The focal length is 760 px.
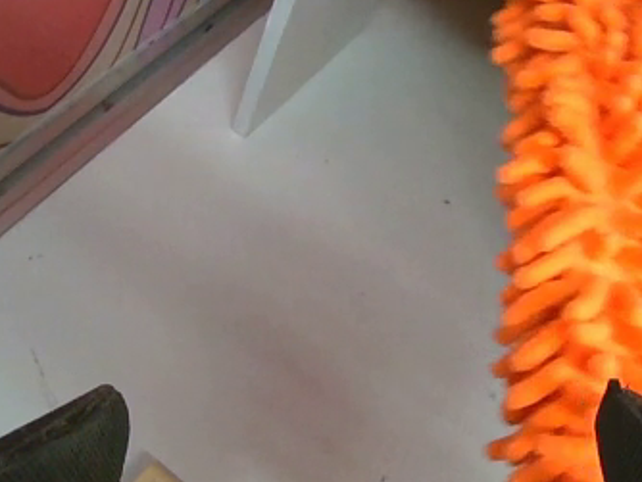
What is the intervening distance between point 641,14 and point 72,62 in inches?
14.02

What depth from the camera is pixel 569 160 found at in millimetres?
241

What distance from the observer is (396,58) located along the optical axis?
0.57 metres

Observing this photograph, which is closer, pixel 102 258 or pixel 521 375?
pixel 521 375

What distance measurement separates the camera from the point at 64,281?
0.41 m

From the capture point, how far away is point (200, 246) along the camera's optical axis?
44.5 centimetres

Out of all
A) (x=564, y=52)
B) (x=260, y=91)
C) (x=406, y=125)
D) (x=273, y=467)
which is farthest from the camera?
(x=406, y=125)

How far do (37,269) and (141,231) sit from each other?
0.06 metres

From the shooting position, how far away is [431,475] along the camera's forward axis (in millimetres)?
415

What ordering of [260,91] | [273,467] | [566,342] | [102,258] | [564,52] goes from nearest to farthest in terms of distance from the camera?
[566,342] < [564,52] < [273,467] < [102,258] < [260,91]

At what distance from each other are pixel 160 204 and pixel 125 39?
0.15 meters

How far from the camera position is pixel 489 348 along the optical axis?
471mm

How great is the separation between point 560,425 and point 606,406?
66mm

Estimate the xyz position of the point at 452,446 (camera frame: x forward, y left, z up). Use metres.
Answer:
(0.429, -0.077, -0.120)

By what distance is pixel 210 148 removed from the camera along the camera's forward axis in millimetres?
481

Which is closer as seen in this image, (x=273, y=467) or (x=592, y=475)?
(x=592, y=475)

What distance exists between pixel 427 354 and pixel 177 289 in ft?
0.50

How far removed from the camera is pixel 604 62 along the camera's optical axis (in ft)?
0.86

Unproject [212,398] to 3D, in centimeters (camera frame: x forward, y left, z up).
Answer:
(40.1, 5.8, -8.4)

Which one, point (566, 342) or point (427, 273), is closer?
point (566, 342)

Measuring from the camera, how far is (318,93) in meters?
0.53

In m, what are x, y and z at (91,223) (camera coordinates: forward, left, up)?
(0.431, 0.127, 0.009)

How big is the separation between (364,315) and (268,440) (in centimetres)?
10.0
